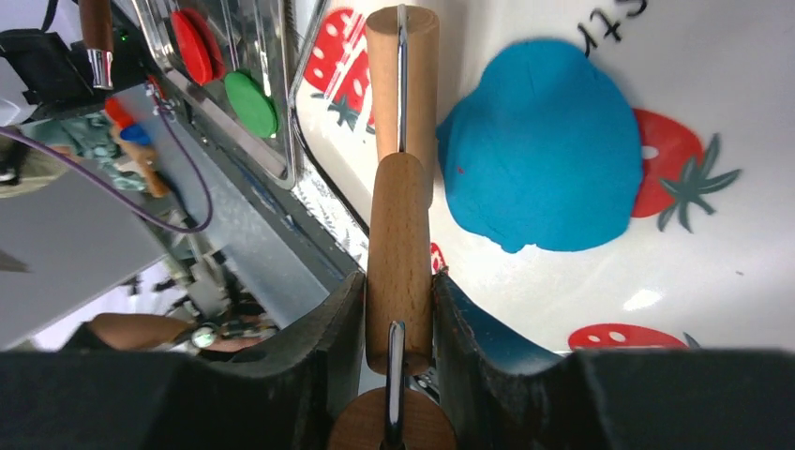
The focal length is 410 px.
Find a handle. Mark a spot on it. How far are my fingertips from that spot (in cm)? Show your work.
Where the fingertips would meet: at (399, 279), depth ≈ 14.9 cm
Handle: at (398, 262), depth ≈ 13.6 cm
Forward = object depth - fingertip depth = 13.6 - 14.9 = -1.3 cm
Right of the fingertips ≈ 0.0 cm
Down from the fingertips ≈ -0.7 cm
Straight-line distance = √(forward² + right² + down²) = √((-1.3)² + 0.0² + (-0.7)²) = 1.5 cm
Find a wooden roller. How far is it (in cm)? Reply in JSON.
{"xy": [423, 19], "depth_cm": 16.2}
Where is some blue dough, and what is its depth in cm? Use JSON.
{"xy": [539, 136], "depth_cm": 17.9}
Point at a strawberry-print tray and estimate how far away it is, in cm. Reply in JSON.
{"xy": [685, 285], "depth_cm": 17.0}
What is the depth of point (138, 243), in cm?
206.2
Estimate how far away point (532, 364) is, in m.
0.067
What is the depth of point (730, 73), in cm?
12.2
